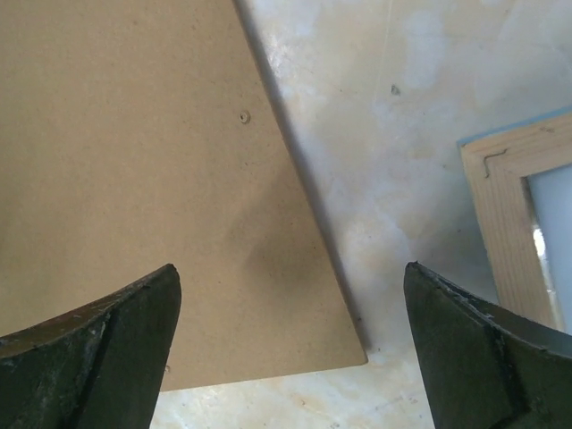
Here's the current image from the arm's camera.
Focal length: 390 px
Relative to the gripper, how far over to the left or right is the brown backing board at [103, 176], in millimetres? Around 97 millimetres left.
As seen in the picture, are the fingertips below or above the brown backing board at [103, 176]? In the picture, the fingertips are below the brown backing board at [103, 176].
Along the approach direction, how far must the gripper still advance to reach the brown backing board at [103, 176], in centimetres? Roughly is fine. 6 centimetres along the approach axis.
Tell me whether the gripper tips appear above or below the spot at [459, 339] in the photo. The gripper tips appear above the spot at [459, 339] in the photo.
